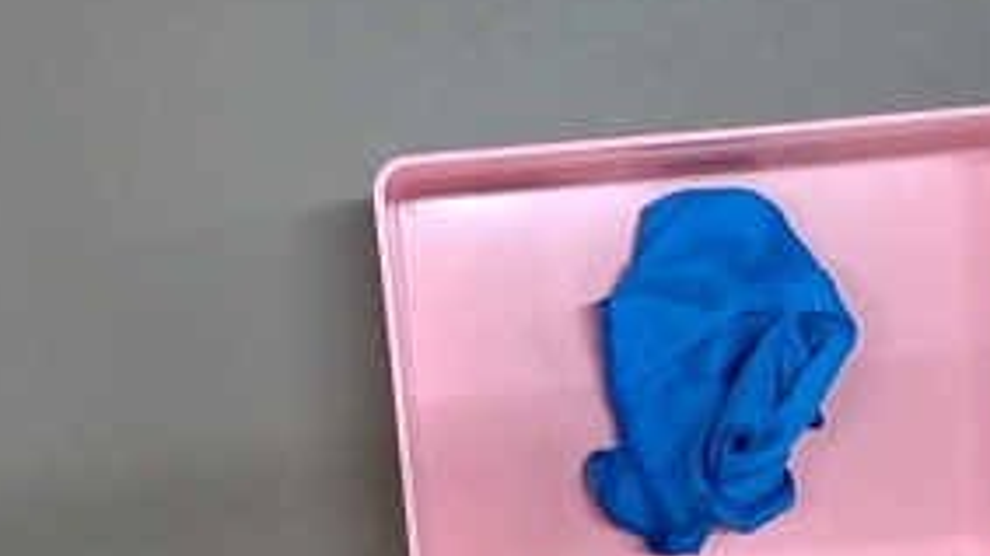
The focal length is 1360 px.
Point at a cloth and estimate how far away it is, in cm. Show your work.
Position in the image: (725, 330)
Opposite edges: (644, 544), (774, 204)
Apparent span = sqrt((774 - 644)**2 + (544 - 204)**2) = 364 px
True span ~ 17.1 cm
Depth = focal length * true span / apparent span = 1360 * 17.1 / 364 = 63.9 cm
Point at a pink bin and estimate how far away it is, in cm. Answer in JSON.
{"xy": [974, 522], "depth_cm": 67.2}
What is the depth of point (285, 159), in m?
0.643
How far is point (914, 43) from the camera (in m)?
0.649
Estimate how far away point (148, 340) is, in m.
0.648
